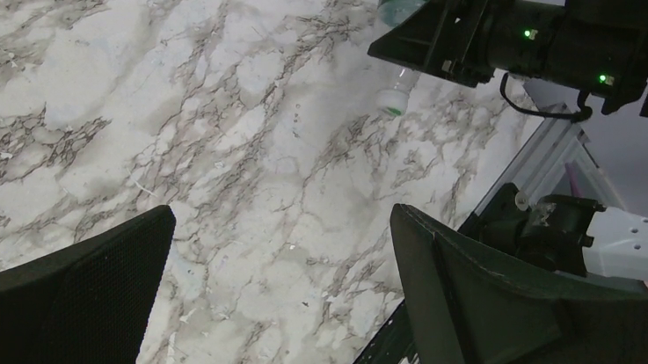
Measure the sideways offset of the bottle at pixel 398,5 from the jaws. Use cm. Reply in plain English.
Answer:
10.7 cm right to line up with the bottle at pixel 398,5.
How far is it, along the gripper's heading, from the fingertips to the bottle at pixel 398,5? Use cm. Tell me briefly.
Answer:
Estimated 27.8 cm.
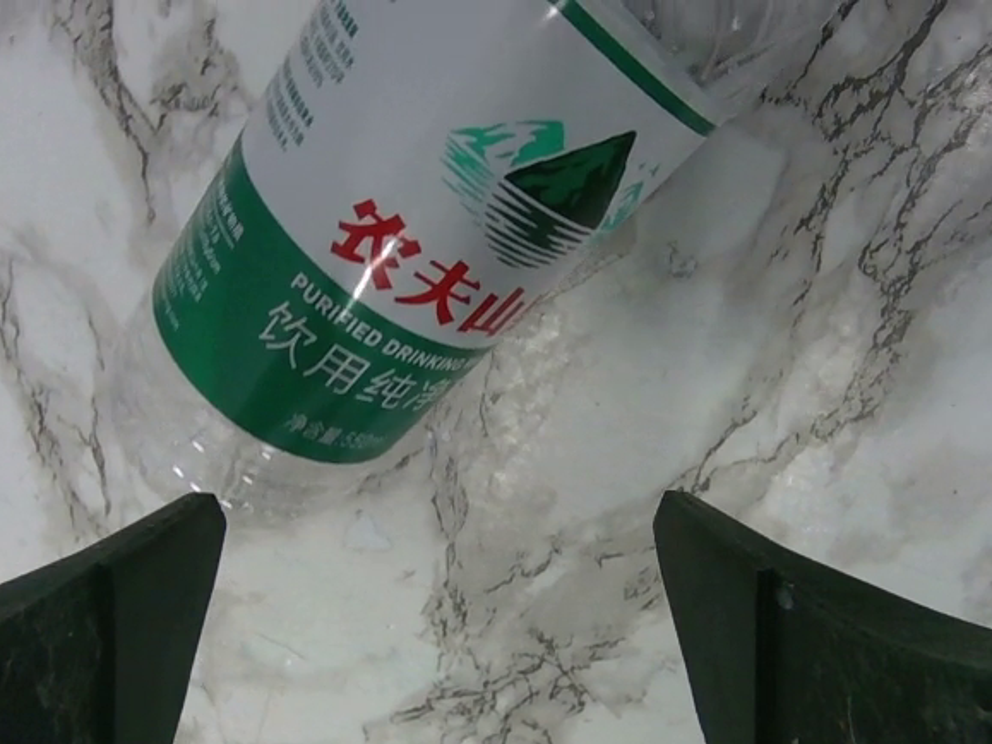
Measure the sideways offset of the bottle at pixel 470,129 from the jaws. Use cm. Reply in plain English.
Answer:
0.7 cm right to line up with the bottle at pixel 470,129.
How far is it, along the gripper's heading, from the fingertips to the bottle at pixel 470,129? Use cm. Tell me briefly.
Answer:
Estimated 1.4 cm.
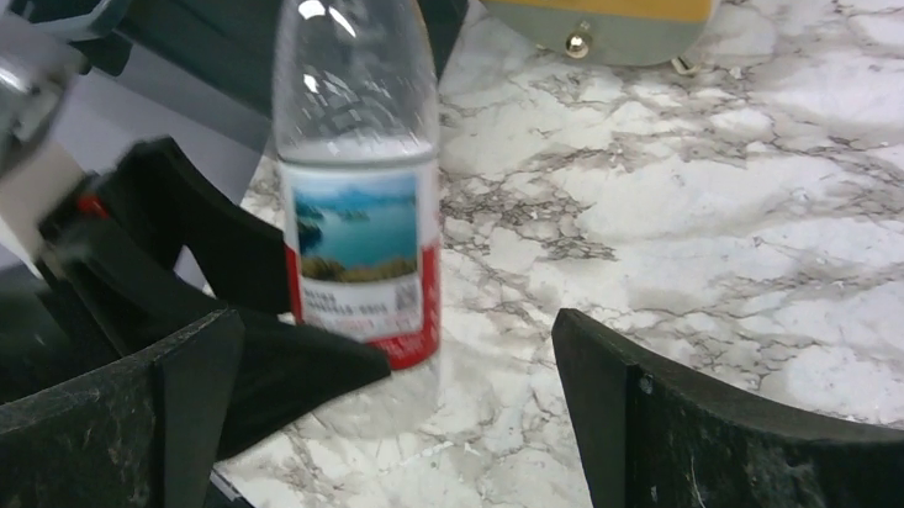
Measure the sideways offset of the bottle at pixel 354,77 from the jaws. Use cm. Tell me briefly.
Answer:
1.5 cm left to line up with the bottle.
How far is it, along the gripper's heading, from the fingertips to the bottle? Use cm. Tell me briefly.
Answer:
Estimated 9.2 cm.
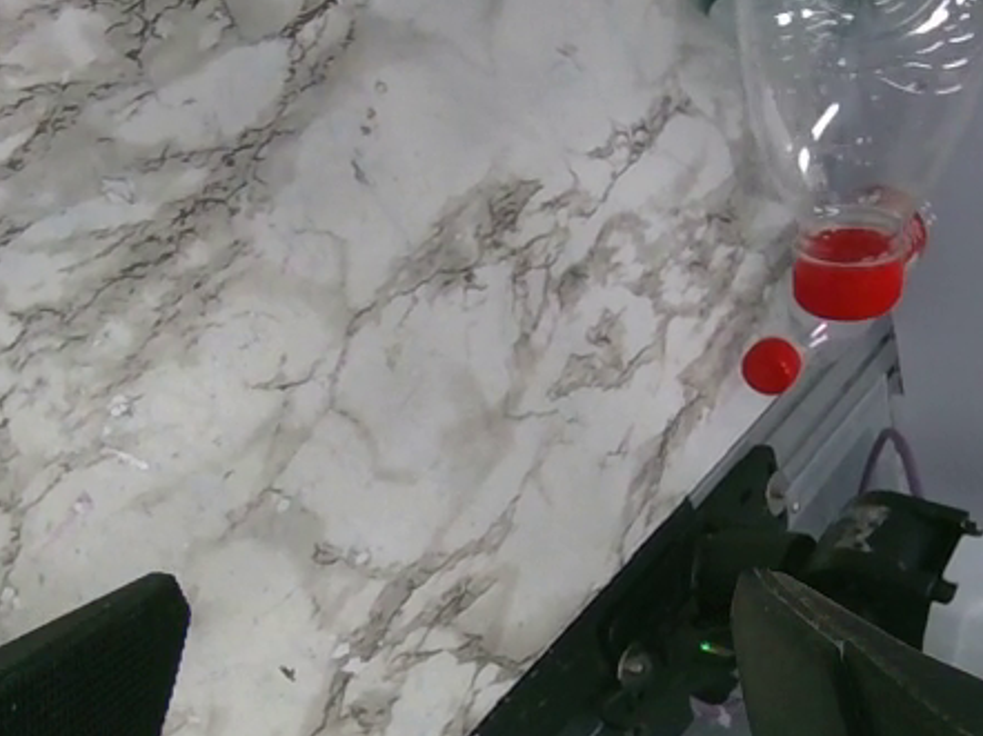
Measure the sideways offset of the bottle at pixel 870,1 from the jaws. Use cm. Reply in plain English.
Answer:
9.6 cm right to line up with the bottle at pixel 870,1.
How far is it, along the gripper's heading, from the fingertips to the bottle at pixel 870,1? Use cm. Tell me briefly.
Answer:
Estimated 14.8 cm.
